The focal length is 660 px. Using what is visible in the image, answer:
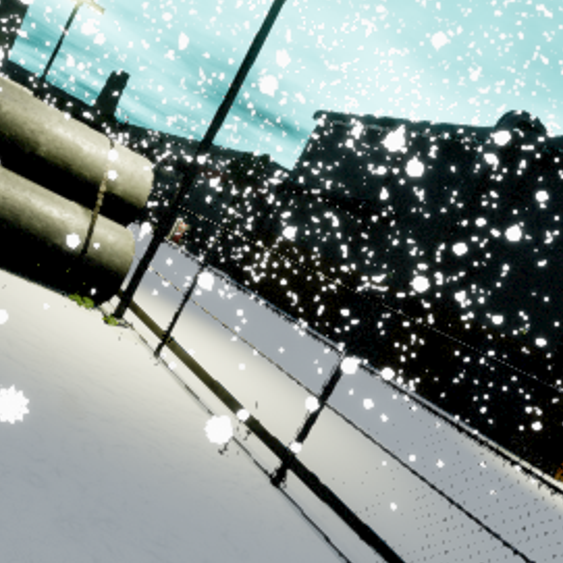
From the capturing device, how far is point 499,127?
40919 mm

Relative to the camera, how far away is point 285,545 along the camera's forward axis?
7.86 metres

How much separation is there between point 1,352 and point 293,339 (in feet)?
90.0

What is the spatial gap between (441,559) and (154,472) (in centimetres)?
492

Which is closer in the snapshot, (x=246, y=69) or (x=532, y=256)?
(x=246, y=69)

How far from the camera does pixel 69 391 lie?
8707 millimetres

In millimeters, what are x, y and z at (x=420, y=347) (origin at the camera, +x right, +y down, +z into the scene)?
(7509, 3909, 40608)

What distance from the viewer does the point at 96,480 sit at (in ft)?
21.7

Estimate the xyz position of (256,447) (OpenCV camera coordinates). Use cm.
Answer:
(-50, 282, 1129)

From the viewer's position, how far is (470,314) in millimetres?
36567

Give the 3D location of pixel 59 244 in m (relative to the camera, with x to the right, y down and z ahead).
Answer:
(-4.99, -0.82, 14.18)

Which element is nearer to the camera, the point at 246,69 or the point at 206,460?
the point at 206,460

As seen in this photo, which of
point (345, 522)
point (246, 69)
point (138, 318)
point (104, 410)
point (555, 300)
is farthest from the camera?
point (555, 300)

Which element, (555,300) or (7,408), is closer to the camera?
(7,408)

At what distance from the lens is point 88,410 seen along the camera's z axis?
8.43 m

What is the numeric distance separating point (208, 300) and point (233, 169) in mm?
34408

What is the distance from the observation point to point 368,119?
51.8 meters

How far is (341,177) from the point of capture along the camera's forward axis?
5288cm

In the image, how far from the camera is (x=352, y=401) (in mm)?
24089

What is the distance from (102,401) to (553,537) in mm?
14836

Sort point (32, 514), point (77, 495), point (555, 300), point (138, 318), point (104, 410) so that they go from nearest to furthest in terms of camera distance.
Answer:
point (32, 514), point (77, 495), point (104, 410), point (138, 318), point (555, 300)

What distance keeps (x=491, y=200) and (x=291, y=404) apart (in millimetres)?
29376

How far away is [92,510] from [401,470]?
1048 cm
